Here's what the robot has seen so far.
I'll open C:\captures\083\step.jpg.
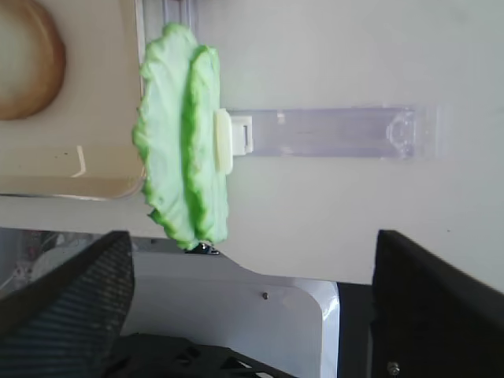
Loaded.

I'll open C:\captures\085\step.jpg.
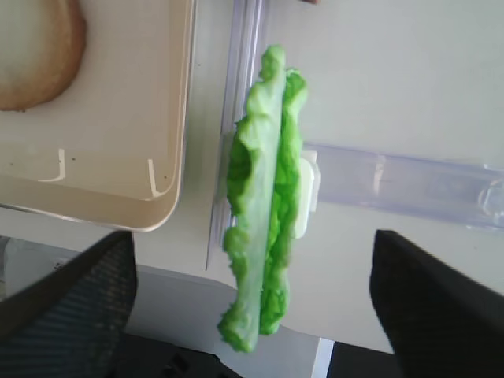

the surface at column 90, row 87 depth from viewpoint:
0.233 m
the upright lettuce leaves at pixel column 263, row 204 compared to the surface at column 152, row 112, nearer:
the upright lettuce leaves at pixel column 263, row 204
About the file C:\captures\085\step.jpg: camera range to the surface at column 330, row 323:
0.255 m
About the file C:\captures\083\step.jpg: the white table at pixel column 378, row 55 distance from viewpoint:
0.255 m
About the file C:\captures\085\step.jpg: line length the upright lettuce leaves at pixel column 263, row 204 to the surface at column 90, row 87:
0.169 m
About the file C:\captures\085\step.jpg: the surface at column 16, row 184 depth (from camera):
0.252 m
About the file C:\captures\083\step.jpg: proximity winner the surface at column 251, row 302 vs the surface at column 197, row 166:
the surface at column 197, row 166
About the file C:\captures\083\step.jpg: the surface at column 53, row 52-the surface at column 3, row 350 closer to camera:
the surface at column 3, row 350
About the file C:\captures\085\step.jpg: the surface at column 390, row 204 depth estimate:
0.227 m
